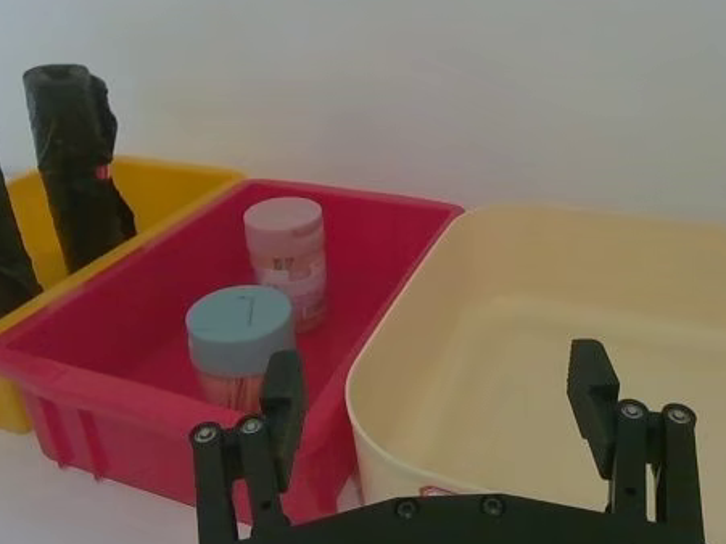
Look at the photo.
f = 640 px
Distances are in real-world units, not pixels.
Measured point to point, the point at (155,330) and the point at (551,361) are 0.252 meters apart.
Out of the point at (332,311) and the point at (253,34), the one further from the camera is the point at (253,34).
The point at (548,354) lies at roughly 0.403 meters from the camera.
The Euclidean distance from the point at (332,311) to the point at (636,107) measures 0.258 meters.
The z-distance from the camera to the point at (715,321) is 0.404 meters.
The distance from the camera to the point at (636,107) comes out to 0.425 meters.
